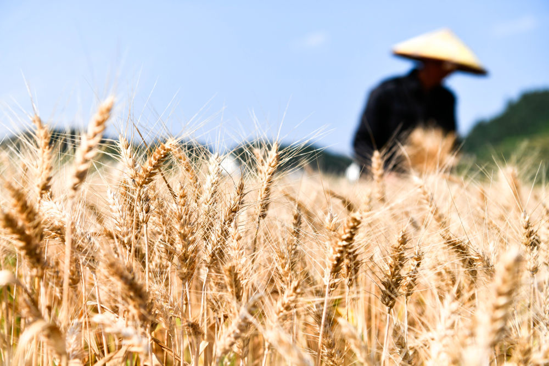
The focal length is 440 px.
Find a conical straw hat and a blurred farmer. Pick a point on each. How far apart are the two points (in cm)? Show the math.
Conical straw hat: pixel (441, 50), depth ≈ 186.2 cm
Blurred farmer: pixel (414, 94), depth ≈ 176.4 cm
Difference across the image ≈ 25.0 cm
Depth difference = 186.2 - 176.4 = 9.8 cm
Straight-line distance = √(difference across the image² + depth difference²) = √(25.0² + 9.8²) = 26.9 cm
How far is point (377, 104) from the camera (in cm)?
168.2
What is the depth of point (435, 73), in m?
1.851
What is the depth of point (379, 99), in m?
1.680
